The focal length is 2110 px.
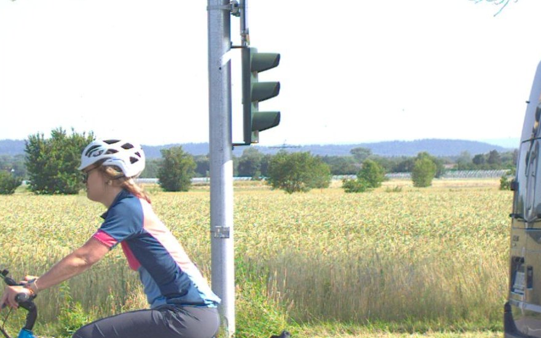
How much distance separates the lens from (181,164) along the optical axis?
8374 mm

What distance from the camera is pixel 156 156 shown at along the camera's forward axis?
27.5ft

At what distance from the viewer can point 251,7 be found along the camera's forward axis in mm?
24943

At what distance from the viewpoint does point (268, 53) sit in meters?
25.0

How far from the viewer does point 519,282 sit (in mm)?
14168

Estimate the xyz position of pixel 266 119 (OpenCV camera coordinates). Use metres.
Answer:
(-0.05, -0.58, 24.99)

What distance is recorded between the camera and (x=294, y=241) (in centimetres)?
4178

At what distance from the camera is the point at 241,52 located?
25.1 m

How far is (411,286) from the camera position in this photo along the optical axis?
34875 millimetres

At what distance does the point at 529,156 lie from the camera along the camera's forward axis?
46.9 feet
